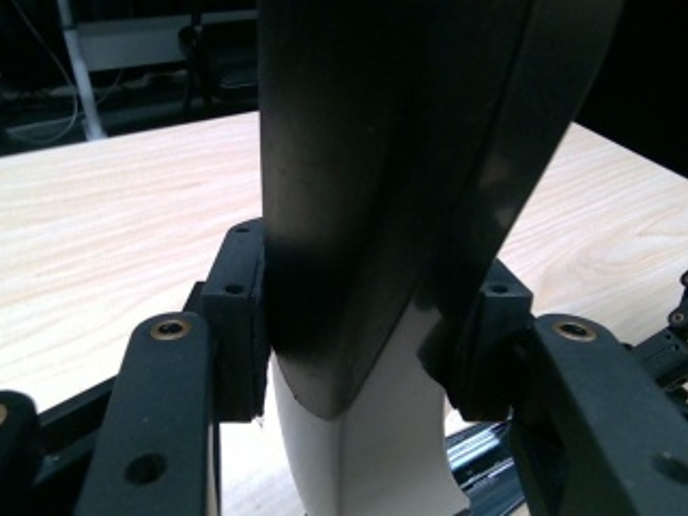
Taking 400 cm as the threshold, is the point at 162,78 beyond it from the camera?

no

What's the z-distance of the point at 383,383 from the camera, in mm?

80

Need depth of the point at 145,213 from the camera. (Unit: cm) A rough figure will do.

37

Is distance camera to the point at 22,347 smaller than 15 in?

yes

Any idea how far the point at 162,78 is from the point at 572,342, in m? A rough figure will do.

2.24

